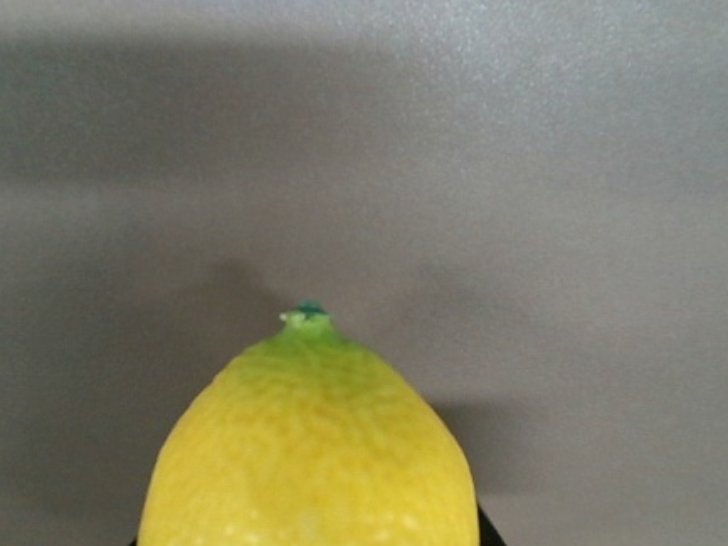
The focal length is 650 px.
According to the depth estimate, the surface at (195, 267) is 15.3 cm from the camera.
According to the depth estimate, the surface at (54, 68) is 13.8 cm from the camera.
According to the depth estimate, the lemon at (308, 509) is 9.6 cm from the camera.
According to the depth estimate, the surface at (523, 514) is 18.0 cm from the camera.
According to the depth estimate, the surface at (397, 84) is 14.3 cm from the camera.
